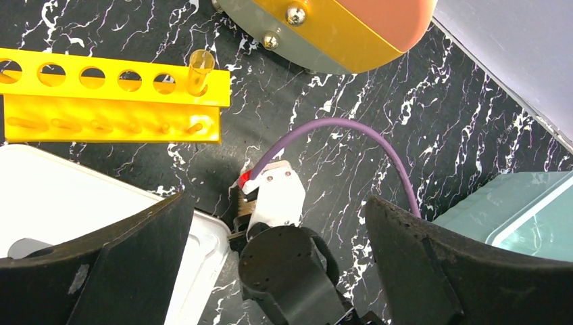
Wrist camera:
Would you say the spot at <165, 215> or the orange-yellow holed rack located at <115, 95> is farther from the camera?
The orange-yellow holed rack located at <115, 95>.
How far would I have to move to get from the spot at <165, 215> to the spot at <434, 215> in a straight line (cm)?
About 55.8 cm.
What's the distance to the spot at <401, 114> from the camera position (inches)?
About 20.3 in.
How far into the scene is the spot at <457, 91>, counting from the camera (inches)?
About 22.2 in.
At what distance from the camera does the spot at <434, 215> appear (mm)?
About 554 mm.
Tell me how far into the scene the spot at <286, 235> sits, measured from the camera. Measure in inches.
About 8.3 in.
